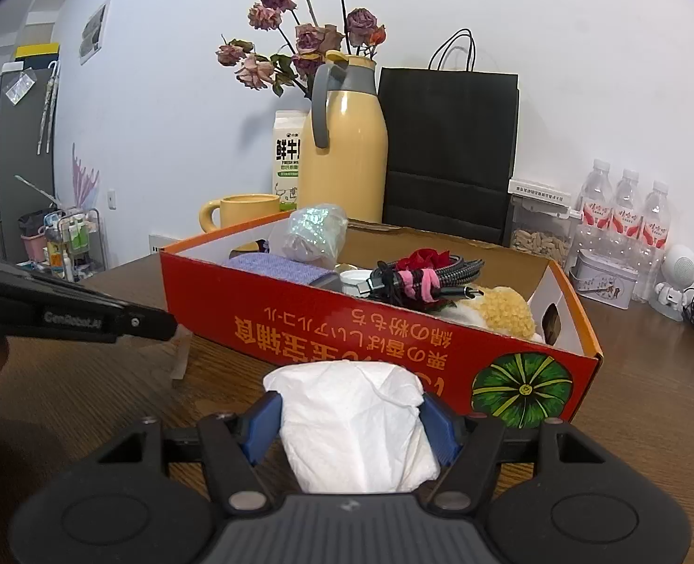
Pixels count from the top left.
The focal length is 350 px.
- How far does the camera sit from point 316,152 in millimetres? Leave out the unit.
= 488
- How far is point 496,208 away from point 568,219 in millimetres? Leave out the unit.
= 120
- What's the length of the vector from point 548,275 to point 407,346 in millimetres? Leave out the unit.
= 228
